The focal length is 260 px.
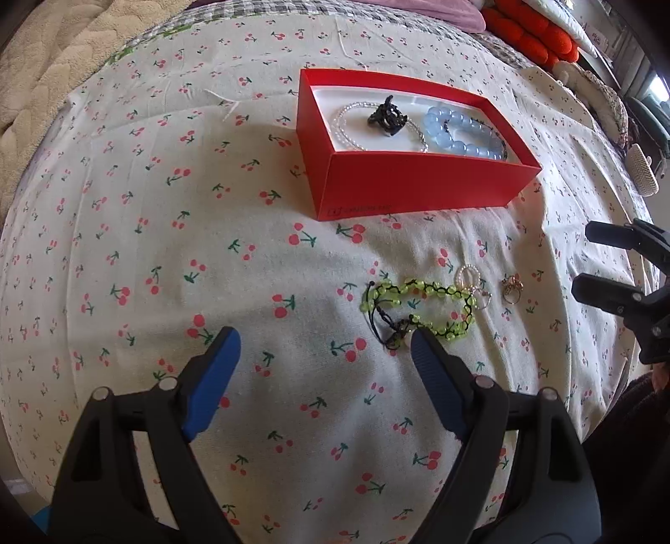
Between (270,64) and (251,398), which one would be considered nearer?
(251,398)

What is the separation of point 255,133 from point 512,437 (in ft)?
0.946

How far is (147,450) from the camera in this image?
0.092 m

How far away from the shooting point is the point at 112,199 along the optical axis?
143 millimetres

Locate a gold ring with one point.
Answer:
(513, 288)

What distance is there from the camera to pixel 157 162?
0.155 metres

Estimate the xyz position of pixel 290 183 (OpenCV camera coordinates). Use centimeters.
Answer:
(-2.1, -5.1, 15.7)

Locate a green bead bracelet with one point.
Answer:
(423, 309)

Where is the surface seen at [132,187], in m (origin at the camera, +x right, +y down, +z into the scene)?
(-0.143, -0.057, 0.147)

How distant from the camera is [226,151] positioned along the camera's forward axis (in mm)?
160

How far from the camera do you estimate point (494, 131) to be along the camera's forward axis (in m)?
0.164

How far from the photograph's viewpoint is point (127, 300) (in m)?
0.121

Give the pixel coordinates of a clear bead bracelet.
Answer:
(347,129)

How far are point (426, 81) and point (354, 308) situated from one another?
0.183m

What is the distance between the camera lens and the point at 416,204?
0.159m

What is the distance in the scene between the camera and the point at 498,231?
0.175m

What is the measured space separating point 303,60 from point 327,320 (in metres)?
0.251

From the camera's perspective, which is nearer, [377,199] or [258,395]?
[258,395]

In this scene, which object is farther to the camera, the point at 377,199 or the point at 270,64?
the point at 270,64

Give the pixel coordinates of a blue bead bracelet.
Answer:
(465, 134)

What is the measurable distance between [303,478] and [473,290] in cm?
15.5

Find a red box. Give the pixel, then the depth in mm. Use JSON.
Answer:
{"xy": [418, 184], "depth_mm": 138}
